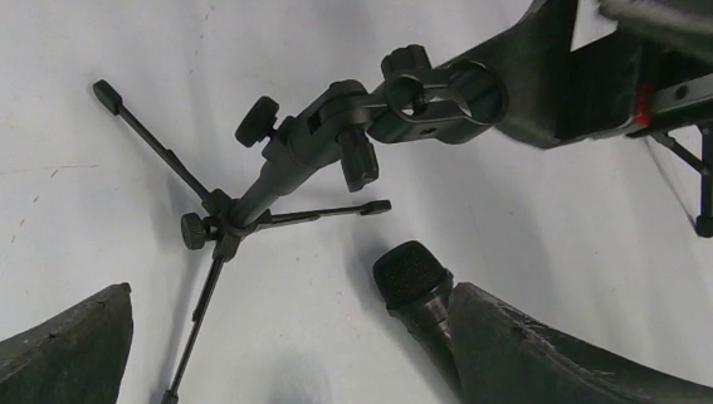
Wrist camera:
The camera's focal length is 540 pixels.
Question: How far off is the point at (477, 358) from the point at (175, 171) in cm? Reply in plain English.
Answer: Around 26.6 cm, point to point.

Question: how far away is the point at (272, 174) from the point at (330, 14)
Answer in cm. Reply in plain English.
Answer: approx 24.7 cm

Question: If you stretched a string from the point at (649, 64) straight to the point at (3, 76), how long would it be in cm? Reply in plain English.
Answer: Straight line: 34.8 cm.

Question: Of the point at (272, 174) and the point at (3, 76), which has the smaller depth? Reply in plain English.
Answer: The point at (272, 174), I think.

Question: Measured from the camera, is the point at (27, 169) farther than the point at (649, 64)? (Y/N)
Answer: Y

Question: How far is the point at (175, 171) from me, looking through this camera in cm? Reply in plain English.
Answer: Its depth is about 34.3 cm.

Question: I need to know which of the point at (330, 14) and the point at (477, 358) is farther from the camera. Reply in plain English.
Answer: The point at (330, 14) sits farther back.

